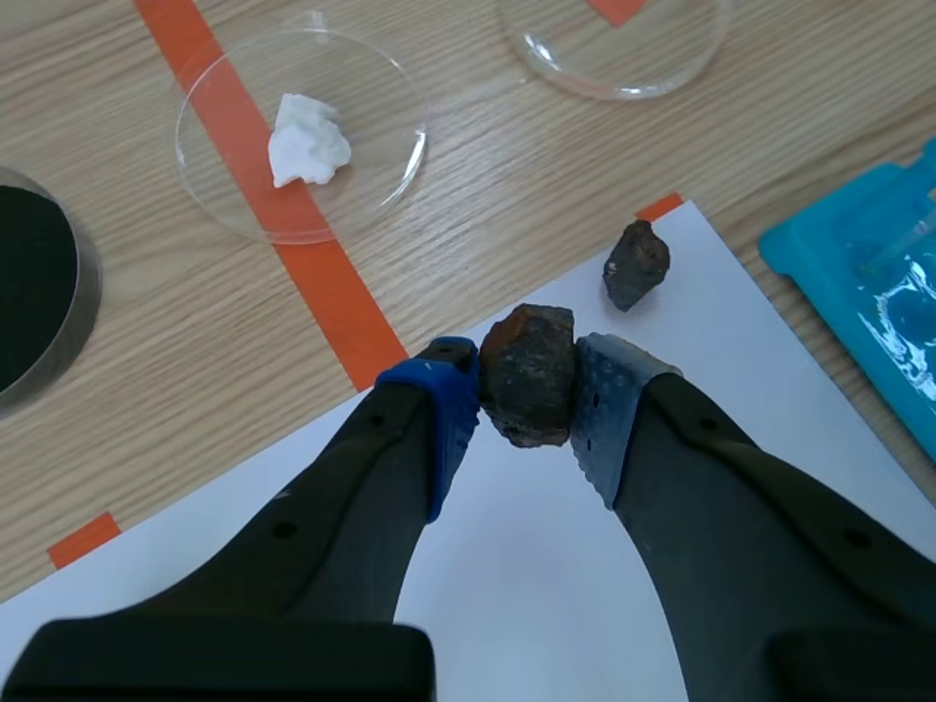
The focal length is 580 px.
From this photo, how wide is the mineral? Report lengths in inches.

0.8 in

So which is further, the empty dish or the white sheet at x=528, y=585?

the empty dish

